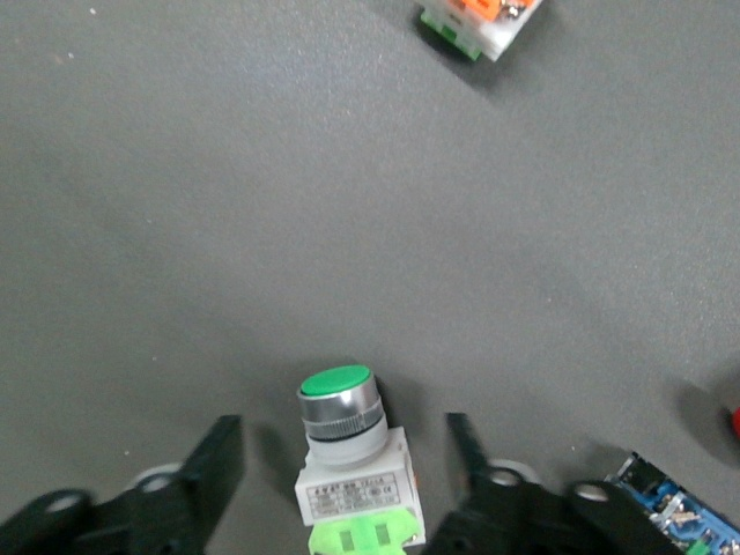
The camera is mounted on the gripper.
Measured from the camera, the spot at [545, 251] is 158 mm away.
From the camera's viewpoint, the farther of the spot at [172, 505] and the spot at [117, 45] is the spot at [117, 45].
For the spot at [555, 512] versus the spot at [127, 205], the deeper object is the spot at [127, 205].
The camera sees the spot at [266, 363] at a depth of 167 mm.
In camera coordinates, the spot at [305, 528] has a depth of 174 mm.
